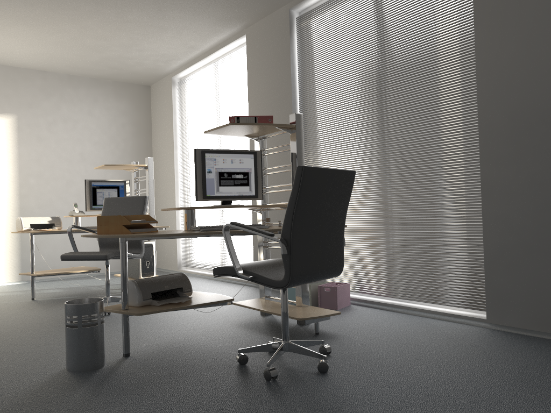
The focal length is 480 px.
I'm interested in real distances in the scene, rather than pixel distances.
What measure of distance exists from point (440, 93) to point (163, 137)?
15.9ft

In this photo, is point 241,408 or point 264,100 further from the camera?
point 264,100

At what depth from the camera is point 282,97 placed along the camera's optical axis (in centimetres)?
502

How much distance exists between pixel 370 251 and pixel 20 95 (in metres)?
5.37

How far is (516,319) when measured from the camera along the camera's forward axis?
3104mm

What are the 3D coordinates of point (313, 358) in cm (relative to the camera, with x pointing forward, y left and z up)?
(268, -21, -86)

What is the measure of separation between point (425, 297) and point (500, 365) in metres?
1.28

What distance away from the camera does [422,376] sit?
91.9 inches

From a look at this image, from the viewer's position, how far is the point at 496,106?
3.19 m

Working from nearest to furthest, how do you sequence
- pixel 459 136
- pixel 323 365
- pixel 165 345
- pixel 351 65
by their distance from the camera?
1. pixel 323 365
2. pixel 165 345
3. pixel 459 136
4. pixel 351 65

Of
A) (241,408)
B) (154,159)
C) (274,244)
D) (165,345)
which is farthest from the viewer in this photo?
(154,159)

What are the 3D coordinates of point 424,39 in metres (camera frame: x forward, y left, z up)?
(3.70, -1.16, 1.29)

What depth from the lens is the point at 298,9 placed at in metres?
4.94

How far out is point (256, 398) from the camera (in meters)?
2.13

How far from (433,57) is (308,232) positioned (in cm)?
206

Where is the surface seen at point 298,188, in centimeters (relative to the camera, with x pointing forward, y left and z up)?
(226, -11, 9)

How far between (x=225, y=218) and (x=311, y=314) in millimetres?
3305

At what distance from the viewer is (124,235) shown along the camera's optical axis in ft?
8.91

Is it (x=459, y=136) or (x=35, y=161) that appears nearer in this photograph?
(x=459, y=136)

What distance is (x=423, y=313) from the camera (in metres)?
3.65

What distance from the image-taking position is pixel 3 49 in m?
5.92

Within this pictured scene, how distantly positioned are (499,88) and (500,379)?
6.19 feet

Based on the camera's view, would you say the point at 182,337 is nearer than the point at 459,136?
Yes
